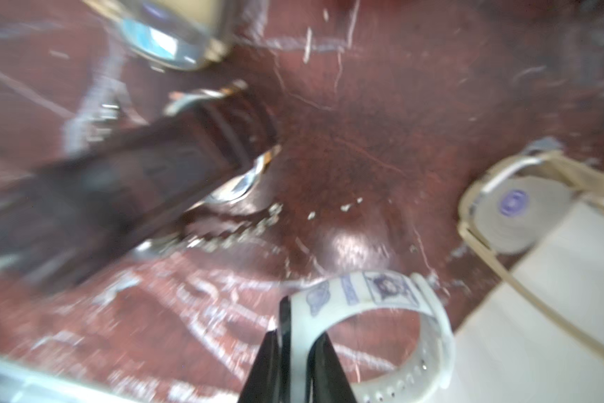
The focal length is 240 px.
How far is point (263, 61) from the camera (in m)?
0.09
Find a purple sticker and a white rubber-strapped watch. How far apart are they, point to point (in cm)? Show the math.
Purple sticker: at (516, 199), depth ~ 9.0 cm
White rubber-strapped watch: at (354, 293), depth ~ 7.9 cm
Offset across the image ~ 7.1 cm
Depth offset = 9.0 - 7.9 = 1.1 cm
Distance = sqrt(offset across the image**2 + depth offset**2) = sqrt(7.1**2 + 1.1**2) = 7.2 cm
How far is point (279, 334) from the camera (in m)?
0.08
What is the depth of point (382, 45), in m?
0.08
